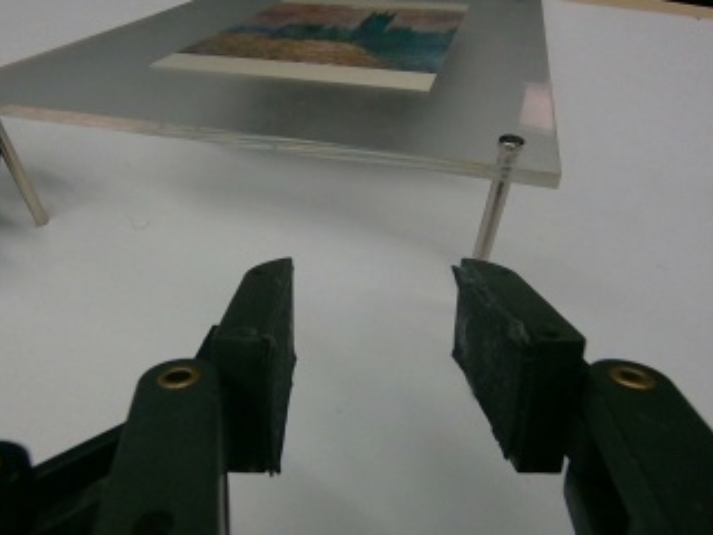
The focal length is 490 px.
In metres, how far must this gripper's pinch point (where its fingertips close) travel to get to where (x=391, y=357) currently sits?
0.07

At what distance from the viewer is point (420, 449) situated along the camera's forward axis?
0.517 feet

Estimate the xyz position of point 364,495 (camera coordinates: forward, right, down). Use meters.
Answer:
(0.148, 0.002, 0.070)

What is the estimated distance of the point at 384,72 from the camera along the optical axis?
20.8 cm

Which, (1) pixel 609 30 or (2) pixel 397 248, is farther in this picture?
(1) pixel 609 30

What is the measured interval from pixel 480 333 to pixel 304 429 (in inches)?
3.69

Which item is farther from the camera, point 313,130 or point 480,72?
point 480,72

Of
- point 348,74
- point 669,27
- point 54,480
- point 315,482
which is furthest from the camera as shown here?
point 669,27

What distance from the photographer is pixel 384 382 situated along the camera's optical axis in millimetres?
174

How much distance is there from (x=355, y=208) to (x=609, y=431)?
18.4 cm

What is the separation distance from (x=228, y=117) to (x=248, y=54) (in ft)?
0.24

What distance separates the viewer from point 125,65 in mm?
215

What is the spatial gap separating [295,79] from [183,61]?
5.8 centimetres

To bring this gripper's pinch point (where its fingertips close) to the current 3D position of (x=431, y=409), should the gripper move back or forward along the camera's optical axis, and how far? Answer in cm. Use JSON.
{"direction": "forward", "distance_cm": 5.4}

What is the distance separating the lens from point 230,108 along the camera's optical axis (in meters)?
0.18

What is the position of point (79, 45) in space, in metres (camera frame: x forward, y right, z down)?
(0.240, -0.142, -0.113)

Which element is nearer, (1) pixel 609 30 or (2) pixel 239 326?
(2) pixel 239 326

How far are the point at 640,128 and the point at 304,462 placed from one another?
0.826 ft

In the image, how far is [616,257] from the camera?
0.21 meters

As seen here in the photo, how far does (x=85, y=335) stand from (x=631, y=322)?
0.703 feet

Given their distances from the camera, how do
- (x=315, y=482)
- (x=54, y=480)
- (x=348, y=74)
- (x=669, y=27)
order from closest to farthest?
(x=54, y=480) < (x=315, y=482) < (x=348, y=74) < (x=669, y=27)

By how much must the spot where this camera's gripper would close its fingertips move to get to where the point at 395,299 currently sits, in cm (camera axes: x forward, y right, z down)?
(8.6, 1.2, 0.7)

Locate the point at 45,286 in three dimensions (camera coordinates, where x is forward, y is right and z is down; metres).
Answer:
(0.208, -0.138, 0.008)

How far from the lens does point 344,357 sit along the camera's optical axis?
0.594 ft

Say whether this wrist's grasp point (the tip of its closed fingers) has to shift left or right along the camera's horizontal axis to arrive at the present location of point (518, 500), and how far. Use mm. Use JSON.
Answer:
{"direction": "right", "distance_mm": 44}

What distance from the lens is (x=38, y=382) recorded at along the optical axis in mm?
176

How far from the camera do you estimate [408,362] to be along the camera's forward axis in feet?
0.59
